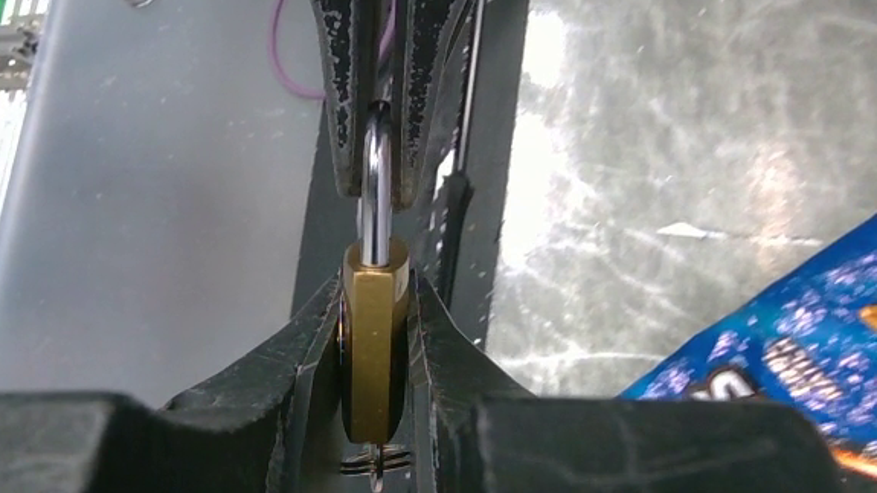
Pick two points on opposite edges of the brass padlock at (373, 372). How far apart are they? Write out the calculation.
Real size ≈ 3.2 cm
Edge pixels: (372, 443), (376, 267)
Size in the image = √((376 − 372)² + (443 − 267)²) = 176 px
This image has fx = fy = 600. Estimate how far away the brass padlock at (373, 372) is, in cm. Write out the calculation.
Distance from the camera = focal length × real size / size in the image = 600 × 3.2 / 176 = 10.9 cm
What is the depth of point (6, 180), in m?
0.64
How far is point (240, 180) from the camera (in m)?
0.51
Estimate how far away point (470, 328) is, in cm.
43.1
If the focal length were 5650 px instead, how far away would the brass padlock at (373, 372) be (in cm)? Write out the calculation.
Distance from the camera = focal length × real size / size in the image = 5650 × 3.2 / 176 = 102.7 cm
